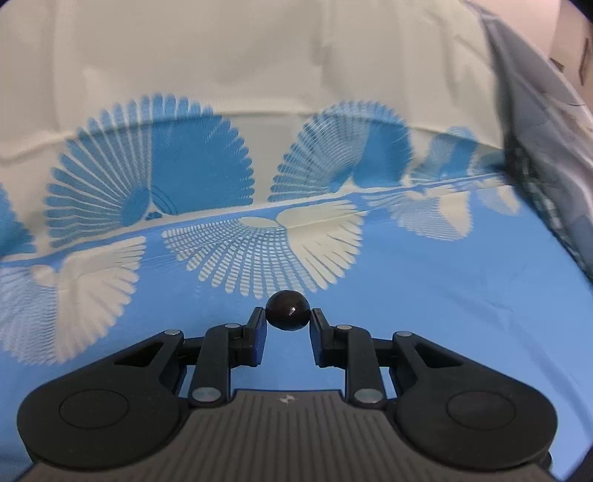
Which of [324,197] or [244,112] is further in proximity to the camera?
[324,197]

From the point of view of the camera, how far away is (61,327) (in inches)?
8.28

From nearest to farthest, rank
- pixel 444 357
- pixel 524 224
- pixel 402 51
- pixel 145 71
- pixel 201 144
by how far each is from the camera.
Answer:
1. pixel 444 357
2. pixel 145 71
3. pixel 201 144
4. pixel 402 51
5. pixel 524 224

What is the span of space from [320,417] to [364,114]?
15.68 inches

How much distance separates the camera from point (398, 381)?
0.081m

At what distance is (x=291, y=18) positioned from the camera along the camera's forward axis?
9.43 inches

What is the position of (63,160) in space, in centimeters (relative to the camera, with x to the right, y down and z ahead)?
(-23.8, -9.2, 20.6)

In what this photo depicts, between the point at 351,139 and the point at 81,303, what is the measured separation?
0.413 meters

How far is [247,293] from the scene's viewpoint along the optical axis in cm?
28.7

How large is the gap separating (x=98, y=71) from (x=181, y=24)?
0.096 metres

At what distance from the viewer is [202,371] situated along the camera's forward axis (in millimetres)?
70

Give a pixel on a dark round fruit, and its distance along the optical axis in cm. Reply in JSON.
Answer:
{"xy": [287, 310], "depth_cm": 14.3}

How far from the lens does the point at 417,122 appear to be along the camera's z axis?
41.0 centimetres

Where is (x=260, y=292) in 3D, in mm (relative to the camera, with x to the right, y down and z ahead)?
(-31, 47, 291)

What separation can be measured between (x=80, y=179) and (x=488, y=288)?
56.4 cm

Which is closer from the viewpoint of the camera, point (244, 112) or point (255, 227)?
point (244, 112)

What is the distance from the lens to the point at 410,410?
0.169 ft

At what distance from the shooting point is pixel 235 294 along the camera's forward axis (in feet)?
0.929
